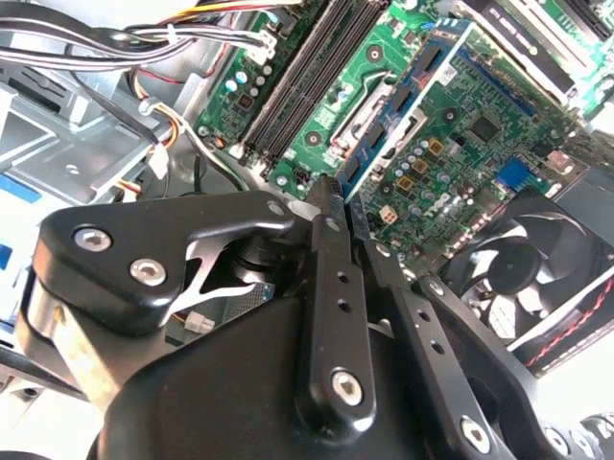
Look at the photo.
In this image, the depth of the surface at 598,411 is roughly four hundred ninety-three millimetres.
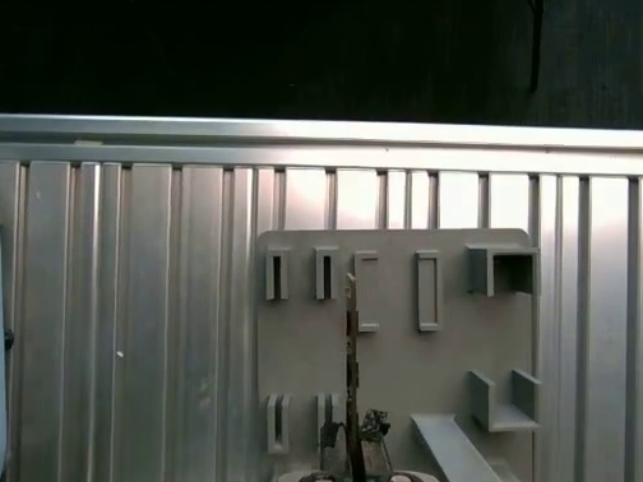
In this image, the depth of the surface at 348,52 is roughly one thousand one hundred sixty-six millimetres.
